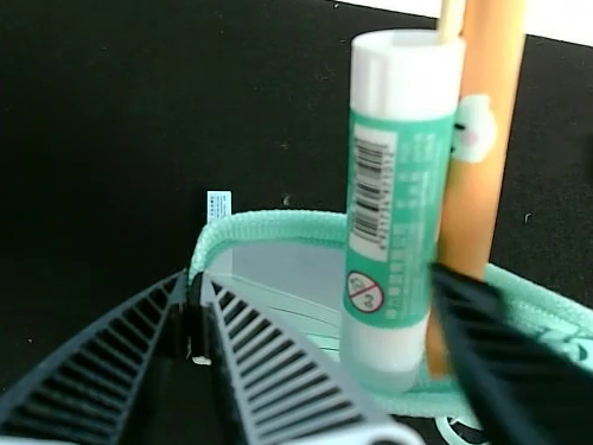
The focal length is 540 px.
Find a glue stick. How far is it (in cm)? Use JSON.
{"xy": [403, 70], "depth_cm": 11.1}
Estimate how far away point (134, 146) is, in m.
0.315
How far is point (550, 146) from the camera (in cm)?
33.9
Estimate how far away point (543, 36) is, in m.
0.354
